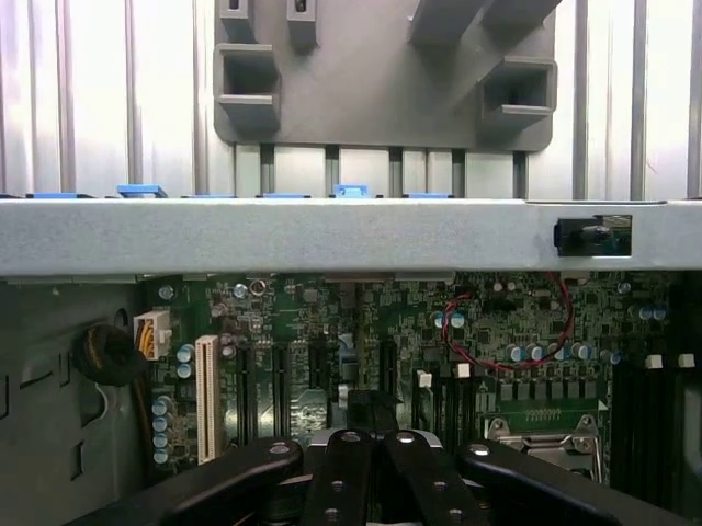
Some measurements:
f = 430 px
The distance between the lens and the spot at (x=532, y=380) is 25.8 centimeters.
In this image, the depth of the grey case wall at (x=329, y=237) is roughly 9.8 centimeters.
Between the grey case wall at (x=329, y=237) and the spot at (x=19, y=252), the distance is 6.8 centimeters.
Between the spot at (x=19, y=252) and the spot at (x=522, y=90), the more distant from the lens is the spot at (x=522, y=90).
The distance between the lens and the spot at (x=297, y=124) is 25.9 centimeters.
The estimated distance from the spot at (x=65, y=492) to the spot at (x=532, y=380) is 24.4 centimeters.
